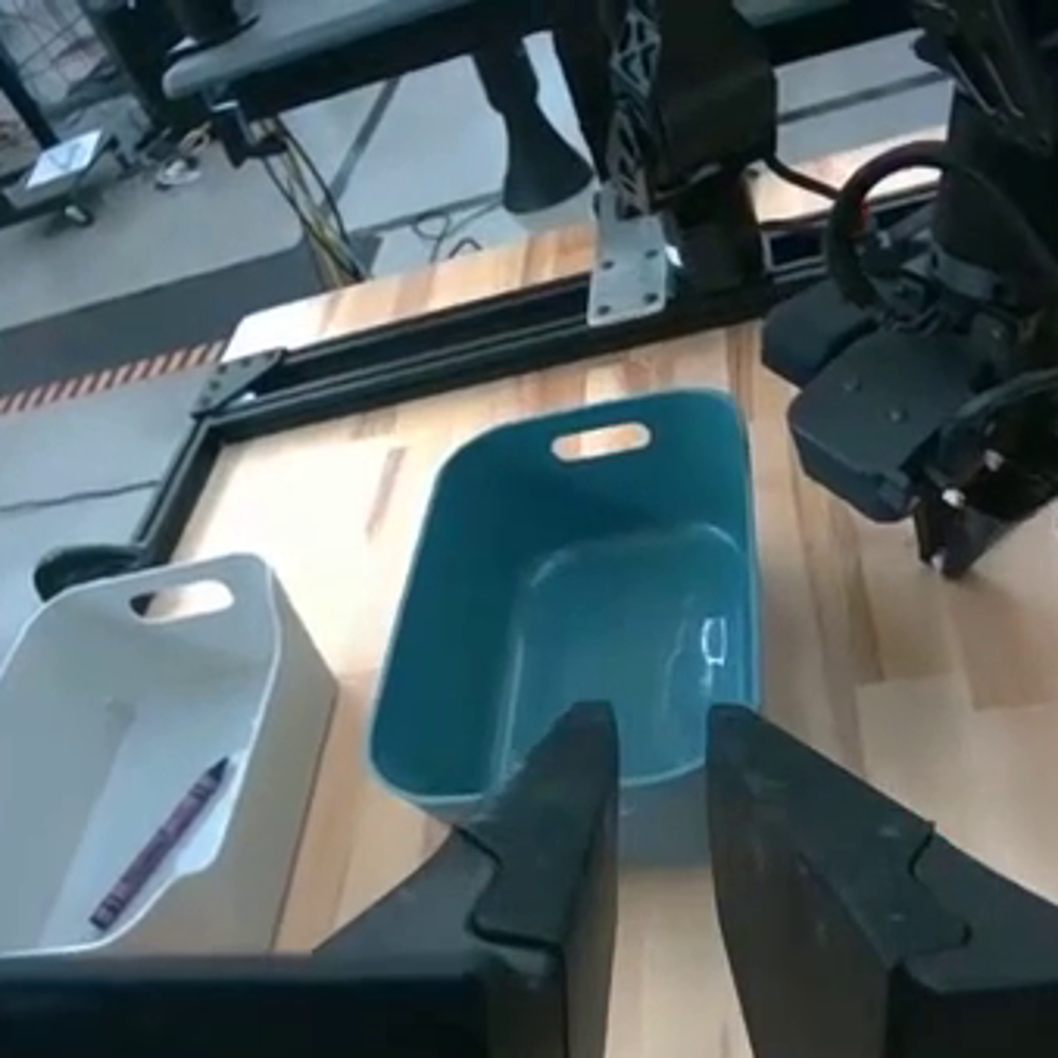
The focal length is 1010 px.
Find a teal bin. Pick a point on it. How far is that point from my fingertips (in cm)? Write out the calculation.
Where the fingertips would meet: pixel (664, 747), depth ≈ 11.0 cm
Teal bin: pixel (578, 597), depth ≈ 49.4 cm
Forward = object depth - fingertip depth = 49.4 - 11.0 = 38.4 cm
Right of the fingertips ≈ -0.6 cm
Down from the fingertips ≈ -0.6 cm
Distance = √(forward² + right² + down²) = √(38.4² + (-0.6)² + (-0.6)²) = 38.4 cm
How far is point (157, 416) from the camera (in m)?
2.619
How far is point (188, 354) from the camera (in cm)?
280.1
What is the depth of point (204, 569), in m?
0.486
